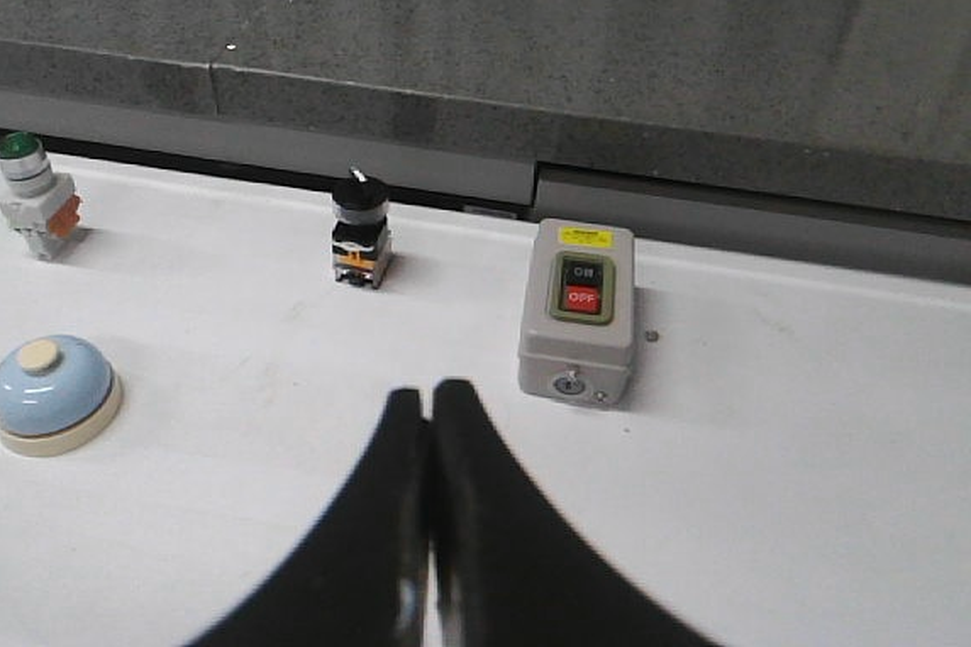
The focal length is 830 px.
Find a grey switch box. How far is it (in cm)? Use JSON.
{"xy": [577, 337], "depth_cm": 42.9}
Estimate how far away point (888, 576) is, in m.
0.384
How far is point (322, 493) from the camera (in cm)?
41.1
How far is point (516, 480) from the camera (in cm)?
8.6
